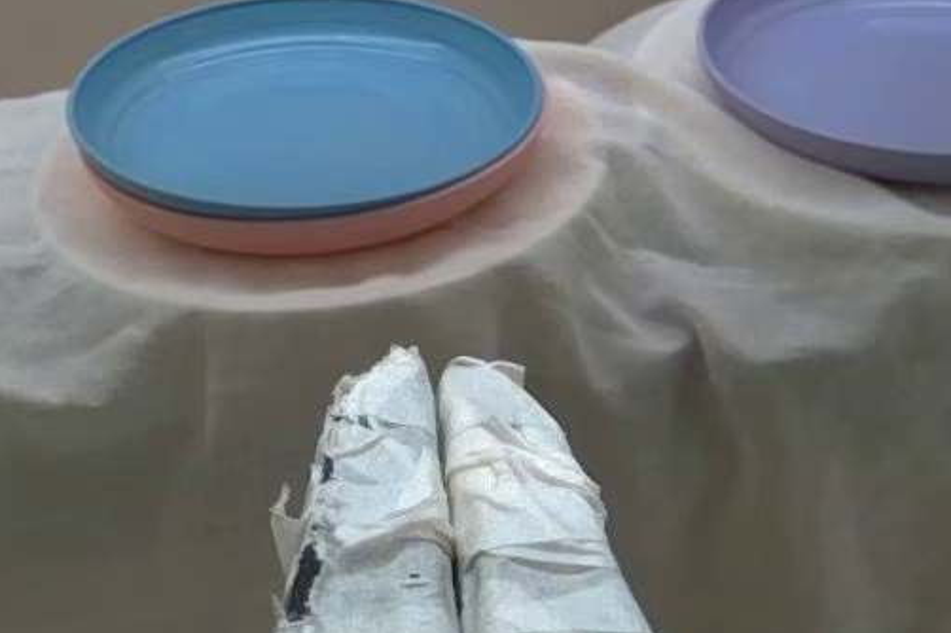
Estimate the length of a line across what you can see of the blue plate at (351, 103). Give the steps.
Real size: about 19.4 cm
Endpoints: (69, 118), (542, 94)
Size in pixels = sqrt((542 - 69)^2 + (118 - 94)^2) = 474 px
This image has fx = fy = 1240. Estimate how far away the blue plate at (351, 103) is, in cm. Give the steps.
Distance from the camera = focal length * real size / size in pixels = 1240 * 19.4 / 474 = 50.8 cm
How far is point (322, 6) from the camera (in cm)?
58.0
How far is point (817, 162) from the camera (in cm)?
48.5
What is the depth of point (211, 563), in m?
0.441
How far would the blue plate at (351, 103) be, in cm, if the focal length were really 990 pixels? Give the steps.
Distance from the camera = focal length * real size / size in pixels = 990 * 19.4 / 474 = 40.5 cm
